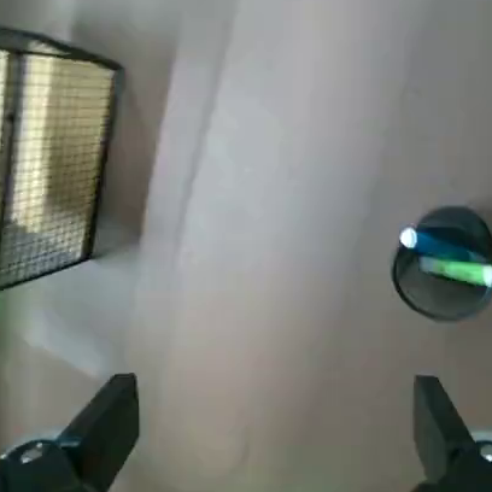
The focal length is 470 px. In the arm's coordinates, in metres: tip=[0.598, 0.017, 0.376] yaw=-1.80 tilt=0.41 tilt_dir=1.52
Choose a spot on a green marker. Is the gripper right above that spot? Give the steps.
Green marker: pixel (460, 271)
Spot straight below the gripper: (435, 205)
Gap right in the image ≈ 0.035 m
Gap up in the image ≈ -0.042 m
Image right, in the arm's axes = (cos(yaw), sin(yaw)) = (cos(-1.80), sin(-1.80)) = (-0.227, -0.974)
Image up, in the arm's axes = (-sin(yaw), cos(yaw)) = (0.974, -0.227)
Move = gap right · image right + gap up · image up = 0.035 · (-0.227, -0.974) + (-0.042) · (0.974, -0.227) = (-0.049, -0.025) m
Goal = tip + move = (0.598, 0.017) + (-0.049, -0.025) = (0.549, -0.008) m
Distance to move = √((-0.049)² + (-0.025)²) = 0.055 m
Lined up (within 0.02 m)? 0.055 ≥ 0.02, so no
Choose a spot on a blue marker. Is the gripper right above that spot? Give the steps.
Blue marker: pixel (441, 245)
Spot straight below the gripper: (435, 205)
Gap right in the image ≈ 0.020 m
Gap up in the image ≈ -0.018 m
Image right, in the arm's axes = (cos(yaw), sin(yaw)) = (cos(-1.80), sin(-1.80)) = (-0.227, -0.974)
Image up, in the arm's axes = (-sin(yaw), cos(yaw)) = (0.974, -0.227)
Move = gap right · image right + gap up · image up = 0.020 · (-0.227, -0.974) + (-0.018) · (0.974, -0.227) = (-0.022, -0.015) m
Goal = tip + move = (0.598, 0.017) + (-0.022, -0.015) = (0.576, 0.002) m
Distance to move = √((-0.022)² + (-0.015)²) = 0.027 m
Lined up (within 0.02 m)? 0.027 ≥ 0.02, so no
